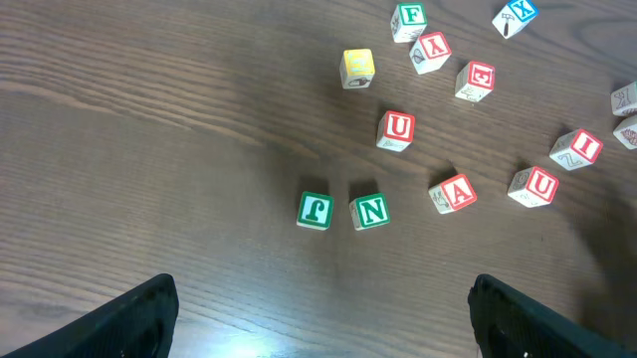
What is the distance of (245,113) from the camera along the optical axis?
1.158ft

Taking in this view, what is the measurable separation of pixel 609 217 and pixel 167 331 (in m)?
0.463

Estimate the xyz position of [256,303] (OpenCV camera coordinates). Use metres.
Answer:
(-0.061, 0.119, 0.309)

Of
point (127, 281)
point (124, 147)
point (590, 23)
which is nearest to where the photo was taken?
point (127, 281)

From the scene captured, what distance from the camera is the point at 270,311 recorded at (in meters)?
0.308

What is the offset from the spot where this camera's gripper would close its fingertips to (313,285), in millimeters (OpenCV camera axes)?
(-6, 71, 222)

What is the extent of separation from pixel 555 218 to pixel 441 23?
10.58 inches

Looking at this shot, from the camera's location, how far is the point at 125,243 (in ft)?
1.017

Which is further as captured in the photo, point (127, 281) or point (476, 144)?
point (476, 144)

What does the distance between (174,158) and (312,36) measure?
8.30 inches

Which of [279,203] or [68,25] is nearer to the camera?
[279,203]

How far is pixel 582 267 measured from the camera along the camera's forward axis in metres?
0.348

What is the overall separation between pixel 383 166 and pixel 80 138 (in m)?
0.318

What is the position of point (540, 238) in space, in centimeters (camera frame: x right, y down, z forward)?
(24.2, 6.4, 35.1)

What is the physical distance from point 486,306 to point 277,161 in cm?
28.0

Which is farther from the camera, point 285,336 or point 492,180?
point 492,180

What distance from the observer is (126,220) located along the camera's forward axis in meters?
0.315

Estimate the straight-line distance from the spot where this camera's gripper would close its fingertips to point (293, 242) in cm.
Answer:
23.4

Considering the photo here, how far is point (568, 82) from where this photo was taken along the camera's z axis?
40.3cm

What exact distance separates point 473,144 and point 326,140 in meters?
0.169

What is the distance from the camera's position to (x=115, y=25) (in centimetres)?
36.4

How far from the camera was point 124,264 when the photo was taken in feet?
1.003

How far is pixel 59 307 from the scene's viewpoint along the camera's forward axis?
11.48 inches

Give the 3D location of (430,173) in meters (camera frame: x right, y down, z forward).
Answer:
(0.122, -0.007, 0.357)

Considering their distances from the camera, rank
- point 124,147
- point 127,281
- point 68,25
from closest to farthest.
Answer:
point 127,281
point 124,147
point 68,25

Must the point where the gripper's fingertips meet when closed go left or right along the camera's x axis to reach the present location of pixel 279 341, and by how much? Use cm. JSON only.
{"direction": "left", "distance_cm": 3.7}

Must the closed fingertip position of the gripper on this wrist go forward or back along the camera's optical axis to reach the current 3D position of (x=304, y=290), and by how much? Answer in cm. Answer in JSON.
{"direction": "forward", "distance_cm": 22.1}
